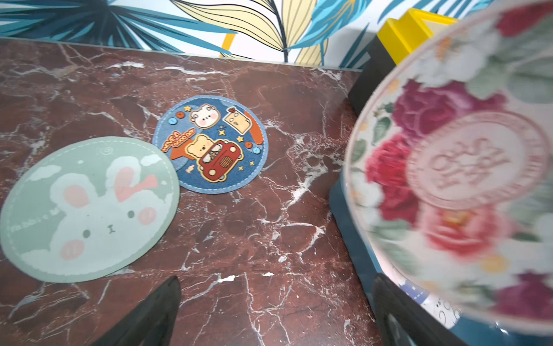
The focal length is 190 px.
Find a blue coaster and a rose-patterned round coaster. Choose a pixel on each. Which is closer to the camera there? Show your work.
Blue coaster: at (210, 135), depth ≈ 32.8 cm
Rose-patterned round coaster: at (448, 180), depth ≈ 14.6 cm
Depths: 14.6 < 32.8
Closer to the camera: rose-patterned round coaster
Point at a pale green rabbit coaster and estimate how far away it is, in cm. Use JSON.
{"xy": [89, 209], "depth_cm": 23.9}
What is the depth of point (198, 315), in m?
0.224
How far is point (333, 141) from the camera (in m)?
0.399
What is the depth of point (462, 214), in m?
0.139
